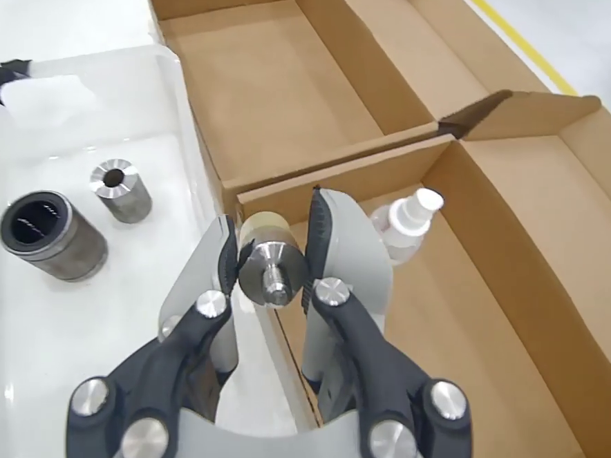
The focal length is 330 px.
The breadth of the short silver metal cylinder at pixel [66, 231] is about 52 mm.
The real-world length of the short silver metal cylinder at pixel [66, 231] comes to approximately 80 mm.
